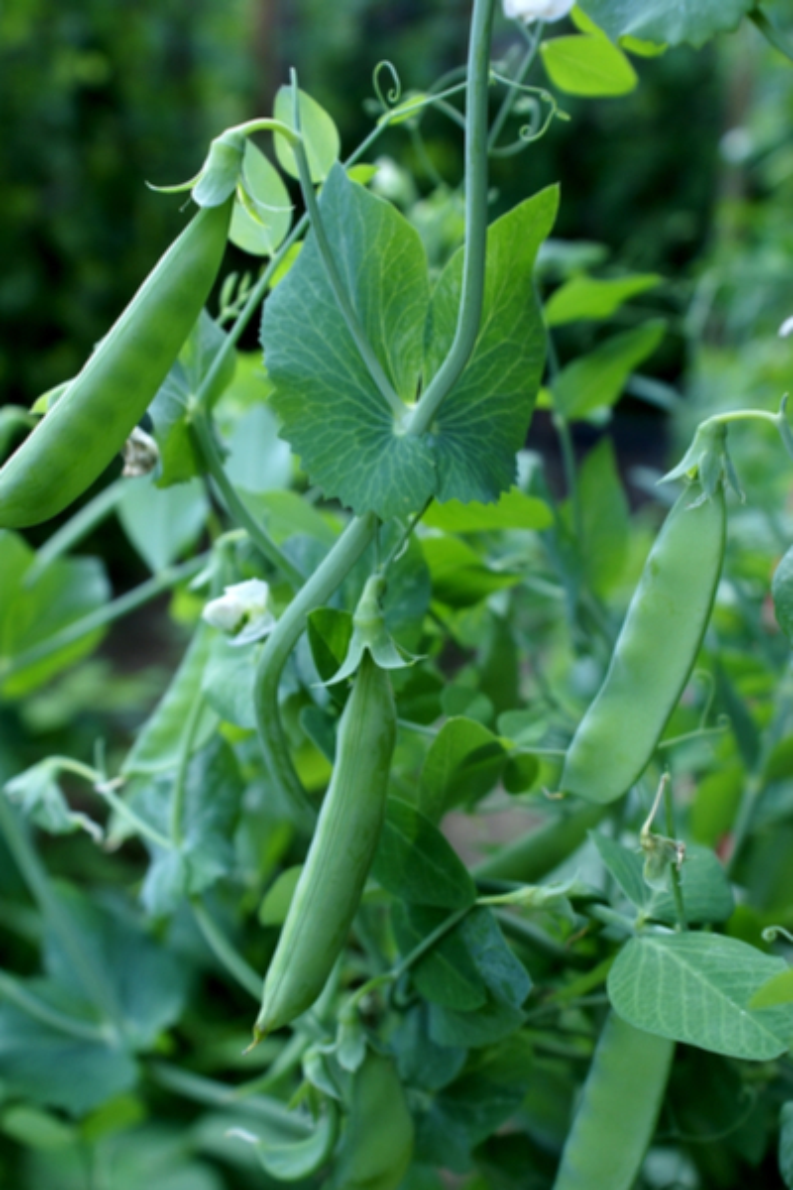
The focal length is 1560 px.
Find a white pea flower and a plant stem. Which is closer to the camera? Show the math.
White pea flower: pixel (242, 611), depth ≈ 36.0 cm
Plant stem: pixel (336, 274), depth ≈ 31.4 cm
Comparison: 31.4 < 36.0
Answer: plant stem
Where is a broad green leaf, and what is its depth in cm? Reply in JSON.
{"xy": [334, 357], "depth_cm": 33.5}
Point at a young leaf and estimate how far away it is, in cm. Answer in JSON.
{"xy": [421, 861], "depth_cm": 35.1}
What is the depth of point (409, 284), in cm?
33.4
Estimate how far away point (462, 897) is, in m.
0.351
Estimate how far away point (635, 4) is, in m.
0.318
